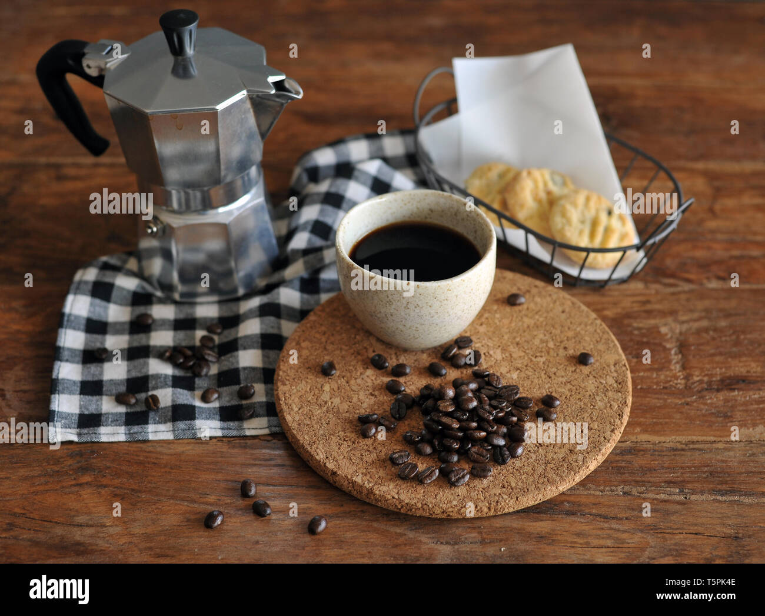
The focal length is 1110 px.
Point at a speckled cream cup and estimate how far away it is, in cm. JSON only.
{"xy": [408, 296], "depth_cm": 57.4}
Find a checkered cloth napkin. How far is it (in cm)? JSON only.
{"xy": [239, 318], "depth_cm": 65.2}
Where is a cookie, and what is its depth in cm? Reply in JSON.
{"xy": [591, 226], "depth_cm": 67.4}
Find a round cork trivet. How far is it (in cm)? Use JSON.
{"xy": [506, 353], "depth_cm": 61.8}
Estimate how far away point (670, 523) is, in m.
0.55
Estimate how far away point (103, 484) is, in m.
0.57
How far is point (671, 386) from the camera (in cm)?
61.8
